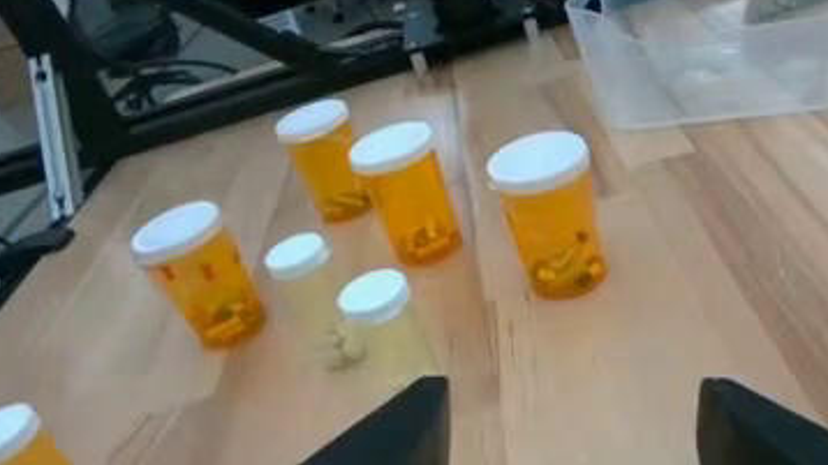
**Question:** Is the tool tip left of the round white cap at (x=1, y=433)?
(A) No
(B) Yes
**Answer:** (A) No

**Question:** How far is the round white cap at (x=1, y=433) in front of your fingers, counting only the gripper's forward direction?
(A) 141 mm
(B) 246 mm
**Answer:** (A) 141 mm

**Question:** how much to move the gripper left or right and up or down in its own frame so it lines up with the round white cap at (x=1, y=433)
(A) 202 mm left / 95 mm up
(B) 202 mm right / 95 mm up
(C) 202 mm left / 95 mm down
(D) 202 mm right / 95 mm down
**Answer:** (C) 202 mm left / 95 mm down

